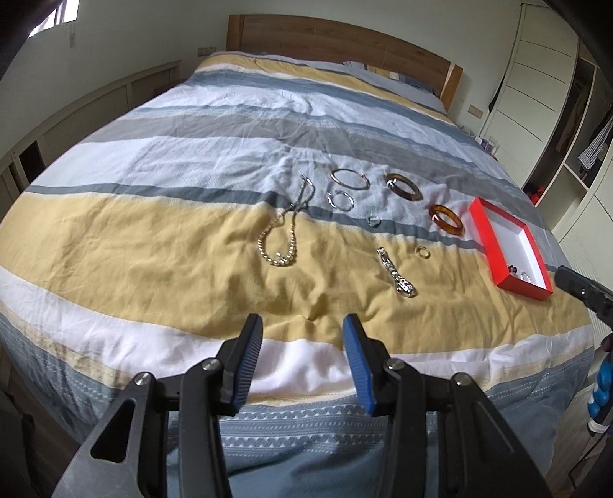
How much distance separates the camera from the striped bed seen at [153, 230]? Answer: approximately 9.7 inches
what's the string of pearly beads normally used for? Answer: It's normally worn around the neck as jewellery.
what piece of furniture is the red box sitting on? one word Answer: Bed
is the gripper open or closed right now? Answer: The gripper is open, with its two fingers apart.
